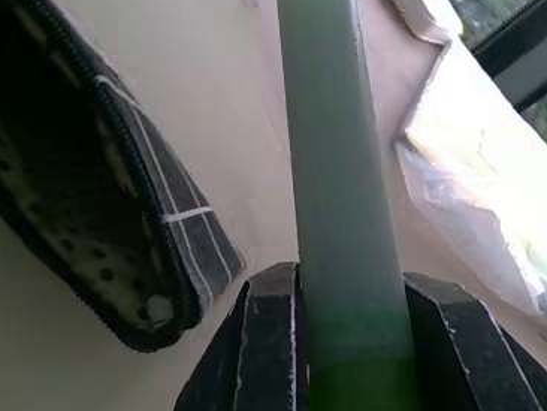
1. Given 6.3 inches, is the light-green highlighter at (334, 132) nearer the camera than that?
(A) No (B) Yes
B
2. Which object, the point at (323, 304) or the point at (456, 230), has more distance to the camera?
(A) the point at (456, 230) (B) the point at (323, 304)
A
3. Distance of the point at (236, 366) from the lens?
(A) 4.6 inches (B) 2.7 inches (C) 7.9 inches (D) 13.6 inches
B
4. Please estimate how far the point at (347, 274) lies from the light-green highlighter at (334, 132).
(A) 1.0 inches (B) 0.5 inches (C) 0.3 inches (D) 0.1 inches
A
